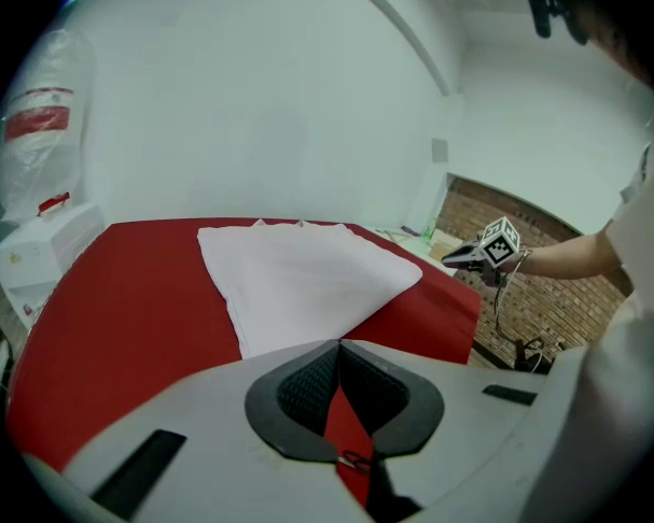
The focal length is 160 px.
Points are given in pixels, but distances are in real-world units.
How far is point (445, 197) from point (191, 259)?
1.888 meters

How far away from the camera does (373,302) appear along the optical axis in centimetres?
30.9

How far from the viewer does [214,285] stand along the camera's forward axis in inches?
10.22

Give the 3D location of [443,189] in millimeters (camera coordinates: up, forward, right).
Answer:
(683, 1250, 1088)

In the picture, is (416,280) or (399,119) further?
(399,119)

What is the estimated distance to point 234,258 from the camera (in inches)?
12.55

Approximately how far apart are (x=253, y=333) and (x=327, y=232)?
0.487 metres

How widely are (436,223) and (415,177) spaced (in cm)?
56.1

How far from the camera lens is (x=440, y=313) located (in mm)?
336

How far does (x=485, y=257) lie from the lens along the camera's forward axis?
0.277 metres

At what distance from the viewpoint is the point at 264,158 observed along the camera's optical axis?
547 millimetres

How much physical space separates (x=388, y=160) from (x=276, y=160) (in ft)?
2.386

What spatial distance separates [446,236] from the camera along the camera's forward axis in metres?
0.923

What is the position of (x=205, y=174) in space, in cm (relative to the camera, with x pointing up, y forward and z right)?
(29.8, 45.5, -42.3)

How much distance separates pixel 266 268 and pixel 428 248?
3.357ft

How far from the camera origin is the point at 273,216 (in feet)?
2.264

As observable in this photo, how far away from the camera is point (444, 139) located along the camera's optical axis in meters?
0.996

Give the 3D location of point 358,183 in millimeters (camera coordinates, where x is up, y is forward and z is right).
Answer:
(450, 870, 176)

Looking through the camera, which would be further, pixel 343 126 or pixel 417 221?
pixel 417 221

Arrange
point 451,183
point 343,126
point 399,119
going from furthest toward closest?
point 451,183 → point 399,119 → point 343,126

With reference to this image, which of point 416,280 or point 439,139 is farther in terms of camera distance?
point 439,139

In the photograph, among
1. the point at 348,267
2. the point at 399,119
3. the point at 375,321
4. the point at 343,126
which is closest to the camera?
the point at 375,321

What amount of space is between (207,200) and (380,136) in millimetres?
946
